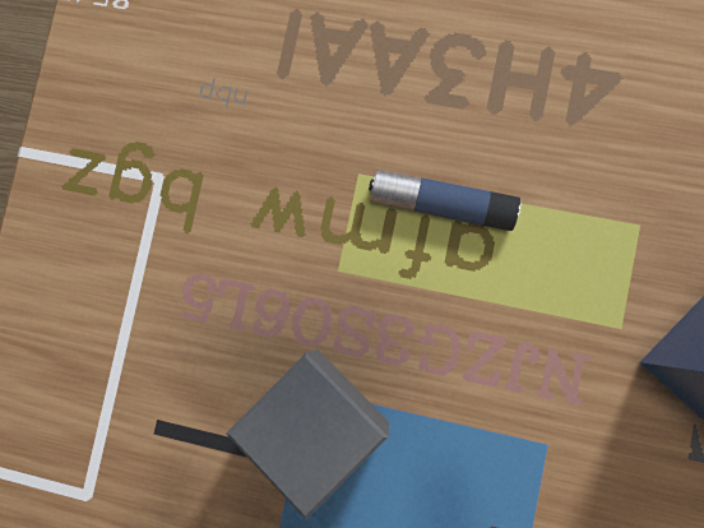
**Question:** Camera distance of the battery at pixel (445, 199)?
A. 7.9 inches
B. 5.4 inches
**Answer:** A

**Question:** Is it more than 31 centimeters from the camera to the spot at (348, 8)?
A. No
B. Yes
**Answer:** A

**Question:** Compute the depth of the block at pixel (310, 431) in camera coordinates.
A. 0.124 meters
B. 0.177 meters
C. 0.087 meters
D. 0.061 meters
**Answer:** B

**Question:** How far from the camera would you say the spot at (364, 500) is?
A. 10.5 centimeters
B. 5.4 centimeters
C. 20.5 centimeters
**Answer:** C

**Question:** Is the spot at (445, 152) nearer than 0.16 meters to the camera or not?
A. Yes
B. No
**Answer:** B

